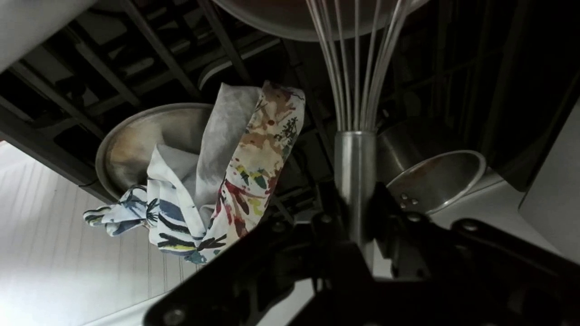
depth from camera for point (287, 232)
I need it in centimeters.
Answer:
Around 11.6 centimeters
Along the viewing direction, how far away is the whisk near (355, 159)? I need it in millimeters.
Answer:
Around 150 millimeters
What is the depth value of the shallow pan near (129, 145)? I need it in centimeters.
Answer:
Around 34.8 centimeters
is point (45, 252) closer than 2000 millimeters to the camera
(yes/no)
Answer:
Yes
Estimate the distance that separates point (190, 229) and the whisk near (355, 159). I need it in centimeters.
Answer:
Around 21.6 centimeters
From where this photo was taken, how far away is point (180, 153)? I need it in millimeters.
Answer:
Around 337 millimeters
